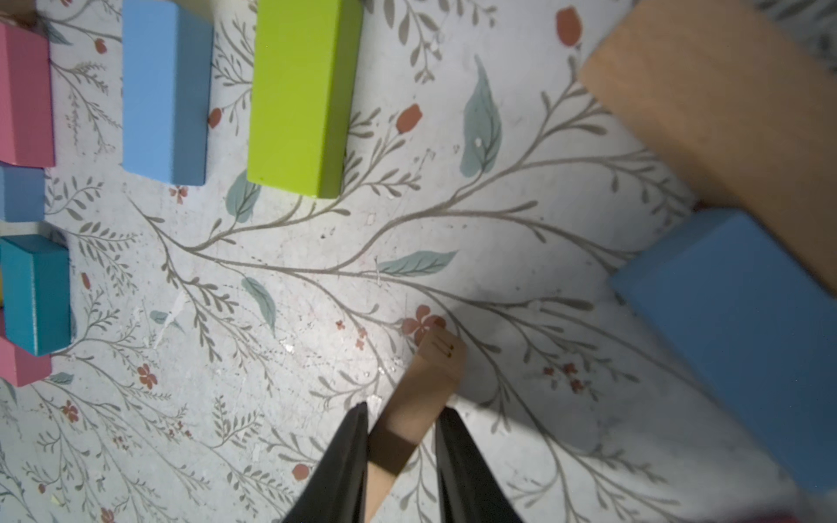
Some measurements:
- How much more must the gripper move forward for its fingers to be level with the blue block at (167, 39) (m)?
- About 0.064 m.
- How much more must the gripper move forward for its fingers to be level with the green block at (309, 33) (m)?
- About 0.046 m.
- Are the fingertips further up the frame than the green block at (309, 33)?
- No.
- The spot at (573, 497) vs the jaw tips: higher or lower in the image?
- Lower.
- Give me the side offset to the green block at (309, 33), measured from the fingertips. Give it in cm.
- Left 3.0 cm.
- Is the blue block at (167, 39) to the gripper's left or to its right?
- Left.
